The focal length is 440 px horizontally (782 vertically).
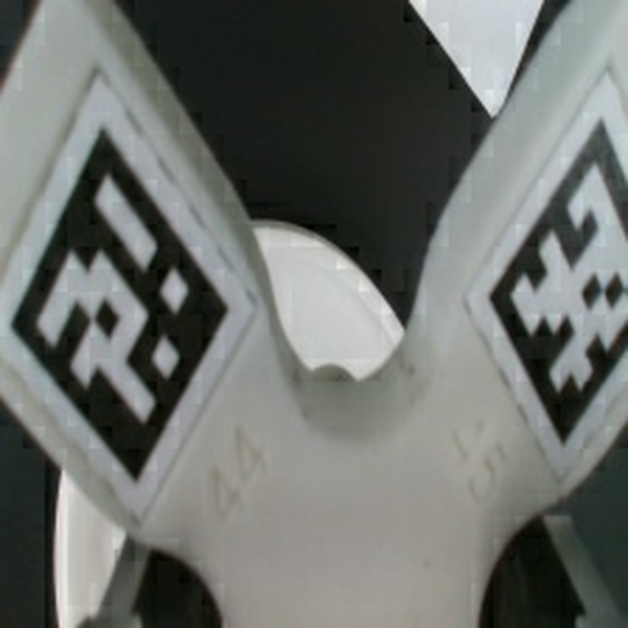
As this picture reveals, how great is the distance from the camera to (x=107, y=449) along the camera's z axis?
0.062 meters

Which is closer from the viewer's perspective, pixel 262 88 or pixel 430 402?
pixel 430 402

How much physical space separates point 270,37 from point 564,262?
0.588ft

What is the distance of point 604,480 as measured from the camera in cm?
27.2

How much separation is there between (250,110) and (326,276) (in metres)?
0.060

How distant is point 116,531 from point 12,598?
0.060m

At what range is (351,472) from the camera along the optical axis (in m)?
0.069

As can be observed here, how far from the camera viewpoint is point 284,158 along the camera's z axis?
0.224m

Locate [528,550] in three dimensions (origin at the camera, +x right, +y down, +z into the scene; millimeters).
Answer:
(35, 23, 74)

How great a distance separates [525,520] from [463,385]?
0.063 ft

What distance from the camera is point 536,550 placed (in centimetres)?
7.3

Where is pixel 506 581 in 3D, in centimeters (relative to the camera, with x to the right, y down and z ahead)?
(3.2, 2.6, 7.5)

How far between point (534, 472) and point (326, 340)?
0.167m

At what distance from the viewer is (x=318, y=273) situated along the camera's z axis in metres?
0.229

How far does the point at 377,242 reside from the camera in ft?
0.773

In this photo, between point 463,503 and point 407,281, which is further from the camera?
point 407,281

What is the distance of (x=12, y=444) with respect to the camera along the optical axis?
8.73 inches

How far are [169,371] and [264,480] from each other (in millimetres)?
17

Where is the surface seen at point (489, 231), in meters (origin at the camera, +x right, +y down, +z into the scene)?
(0.024, -0.006, 0.062)

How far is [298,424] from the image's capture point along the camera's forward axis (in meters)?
0.066

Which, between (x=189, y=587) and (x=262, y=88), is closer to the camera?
(x=189, y=587)
